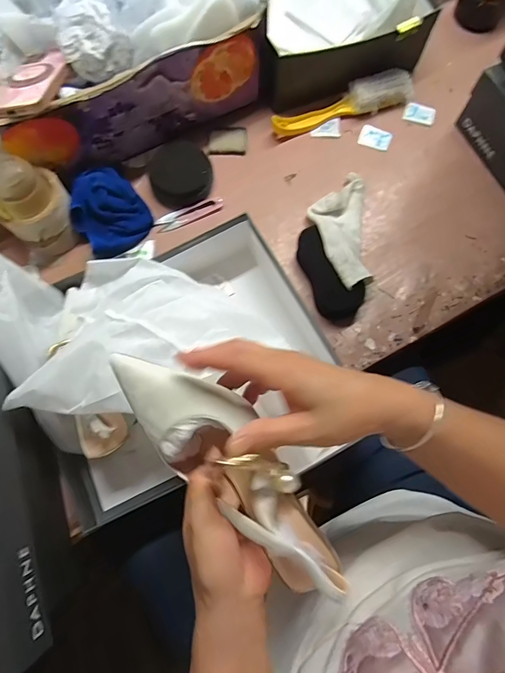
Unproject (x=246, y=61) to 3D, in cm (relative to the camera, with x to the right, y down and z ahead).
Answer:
(-0.9, -38.0, 54.9)

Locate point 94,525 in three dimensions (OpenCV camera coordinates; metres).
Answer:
(-0.185, 0.221, 0.463)

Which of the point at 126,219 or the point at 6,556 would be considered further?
the point at 126,219

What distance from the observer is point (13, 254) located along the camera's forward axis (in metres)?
0.553

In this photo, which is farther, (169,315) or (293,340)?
(293,340)

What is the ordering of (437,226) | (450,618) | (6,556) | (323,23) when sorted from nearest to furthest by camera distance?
1. (450,618)
2. (6,556)
3. (437,226)
4. (323,23)

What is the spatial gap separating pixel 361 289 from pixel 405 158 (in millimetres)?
246

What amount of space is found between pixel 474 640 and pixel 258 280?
430 mm

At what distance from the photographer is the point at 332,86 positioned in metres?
0.719

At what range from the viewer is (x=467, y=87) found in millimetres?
632

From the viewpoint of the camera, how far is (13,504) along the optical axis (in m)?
0.377

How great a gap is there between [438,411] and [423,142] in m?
0.499

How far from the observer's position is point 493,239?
0.570 meters

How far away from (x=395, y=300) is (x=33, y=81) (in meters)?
0.529

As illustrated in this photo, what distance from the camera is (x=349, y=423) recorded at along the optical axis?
270 mm

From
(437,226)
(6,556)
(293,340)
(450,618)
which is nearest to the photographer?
(450,618)

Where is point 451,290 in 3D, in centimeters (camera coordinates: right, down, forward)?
(27.4, -6.4, 54.7)

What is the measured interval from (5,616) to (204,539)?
0.598ft

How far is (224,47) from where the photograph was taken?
51.3 cm

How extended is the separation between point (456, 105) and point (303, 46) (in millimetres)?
271

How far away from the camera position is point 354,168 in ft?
1.990

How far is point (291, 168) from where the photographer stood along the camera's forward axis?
608 mm

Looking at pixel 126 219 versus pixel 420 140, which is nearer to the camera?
pixel 126 219
